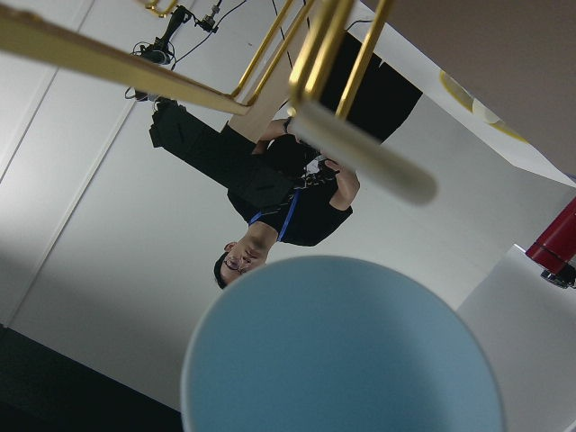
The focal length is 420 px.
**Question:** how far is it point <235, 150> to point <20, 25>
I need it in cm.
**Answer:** 108.0 cm

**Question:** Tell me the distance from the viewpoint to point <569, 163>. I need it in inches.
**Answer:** 22.0 in

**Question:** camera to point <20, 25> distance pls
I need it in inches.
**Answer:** 3.3 in

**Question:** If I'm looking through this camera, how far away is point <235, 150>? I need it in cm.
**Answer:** 115.1 cm

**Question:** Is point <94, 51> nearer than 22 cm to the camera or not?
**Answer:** yes

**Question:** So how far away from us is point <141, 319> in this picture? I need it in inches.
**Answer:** 106.8 in

